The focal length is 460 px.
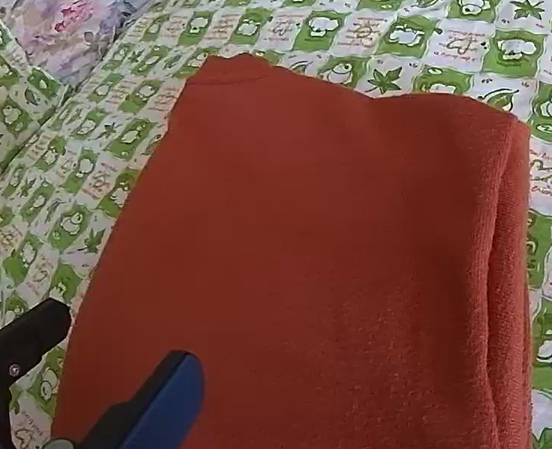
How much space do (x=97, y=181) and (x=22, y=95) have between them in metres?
0.217

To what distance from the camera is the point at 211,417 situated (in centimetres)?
18.3

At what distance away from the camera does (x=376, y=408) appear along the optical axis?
157mm

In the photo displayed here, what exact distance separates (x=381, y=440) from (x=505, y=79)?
0.787 feet

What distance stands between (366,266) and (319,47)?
0.234m

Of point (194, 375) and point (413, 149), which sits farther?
point (413, 149)

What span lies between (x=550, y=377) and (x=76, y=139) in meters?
0.448

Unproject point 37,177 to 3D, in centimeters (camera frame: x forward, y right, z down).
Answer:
(43.7, -25.1, -4.7)

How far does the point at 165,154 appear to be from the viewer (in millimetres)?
279

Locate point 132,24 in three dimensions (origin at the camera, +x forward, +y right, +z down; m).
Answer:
(0.541, -0.197, -0.249)

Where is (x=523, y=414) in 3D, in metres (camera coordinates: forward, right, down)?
(0.143, 0.087, 0.071)

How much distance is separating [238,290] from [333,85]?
13.9 cm

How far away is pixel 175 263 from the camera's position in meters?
0.232

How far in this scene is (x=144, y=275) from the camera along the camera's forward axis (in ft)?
0.766

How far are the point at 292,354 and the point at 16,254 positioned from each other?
0.317m

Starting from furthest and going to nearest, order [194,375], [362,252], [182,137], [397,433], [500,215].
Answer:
[182,137] > [362,252] > [500,215] > [397,433] > [194,375]

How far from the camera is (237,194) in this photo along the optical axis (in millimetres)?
242

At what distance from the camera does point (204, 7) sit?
468 millimetres

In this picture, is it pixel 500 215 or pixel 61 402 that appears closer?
pixel 500 215

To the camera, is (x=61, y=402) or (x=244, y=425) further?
(x=61, y=402)

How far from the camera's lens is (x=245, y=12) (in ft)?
1.405

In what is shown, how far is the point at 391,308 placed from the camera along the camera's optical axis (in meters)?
0.173

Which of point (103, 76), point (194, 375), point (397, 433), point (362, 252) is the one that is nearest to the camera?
point (194, 375)
